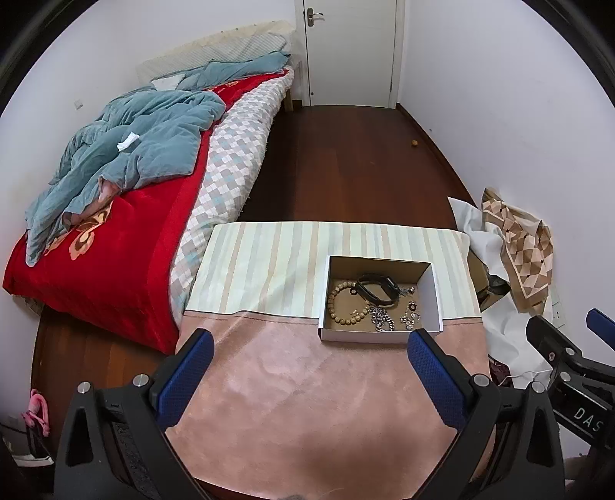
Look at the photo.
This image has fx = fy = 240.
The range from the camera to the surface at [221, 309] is 40.1 cm.
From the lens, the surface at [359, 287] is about 39.1 cm away.
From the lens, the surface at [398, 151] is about 143.4 cm away.
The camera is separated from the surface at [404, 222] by 107.4 cm.
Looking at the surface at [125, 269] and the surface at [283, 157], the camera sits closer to the surface at [125, 269].
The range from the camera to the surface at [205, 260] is 45.8 cm.
